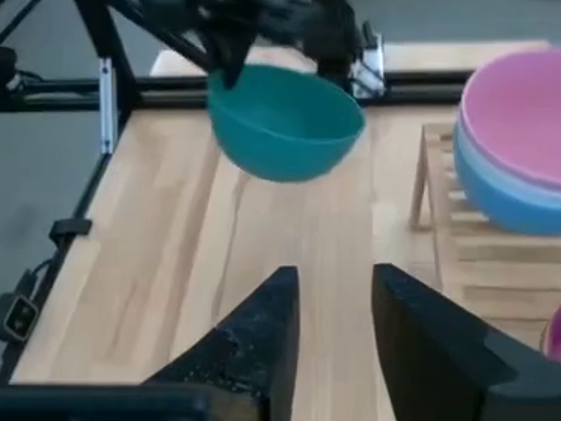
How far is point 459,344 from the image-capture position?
0.07m

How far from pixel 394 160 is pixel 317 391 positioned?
362mm

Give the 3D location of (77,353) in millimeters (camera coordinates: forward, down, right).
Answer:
(583, 170, -241)

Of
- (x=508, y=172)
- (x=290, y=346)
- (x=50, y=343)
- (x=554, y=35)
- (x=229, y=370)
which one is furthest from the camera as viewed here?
(x=554, y=35)

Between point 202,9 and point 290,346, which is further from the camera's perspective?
point 202,9

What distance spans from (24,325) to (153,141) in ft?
1.16

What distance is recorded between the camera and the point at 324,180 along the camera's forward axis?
718 mm

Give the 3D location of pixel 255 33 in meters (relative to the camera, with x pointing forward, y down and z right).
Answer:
(0.430, -0.157, -0.022)

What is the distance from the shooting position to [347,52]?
74.6 cm

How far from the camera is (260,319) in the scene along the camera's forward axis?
77 mm

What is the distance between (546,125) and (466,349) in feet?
1.36

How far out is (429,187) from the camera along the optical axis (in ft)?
1.56

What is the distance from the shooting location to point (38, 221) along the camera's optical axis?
1776mm

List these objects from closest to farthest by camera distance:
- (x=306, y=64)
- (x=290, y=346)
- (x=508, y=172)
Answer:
1. (x=290, y=346)
2. (x=508, y=172)
3. (x=306, y=64)

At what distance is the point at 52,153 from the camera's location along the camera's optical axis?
201.9 centimetres

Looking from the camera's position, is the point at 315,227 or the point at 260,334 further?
the point at 315,227

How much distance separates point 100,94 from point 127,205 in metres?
0.21

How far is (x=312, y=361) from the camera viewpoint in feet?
1.79

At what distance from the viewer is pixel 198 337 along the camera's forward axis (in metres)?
0.58

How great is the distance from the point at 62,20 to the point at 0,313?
9.200ft

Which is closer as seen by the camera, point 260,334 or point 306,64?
point 260,334

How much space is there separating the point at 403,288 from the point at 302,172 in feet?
1.13

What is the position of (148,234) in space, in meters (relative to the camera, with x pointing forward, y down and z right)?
(0.688, 0.034, -0.186)
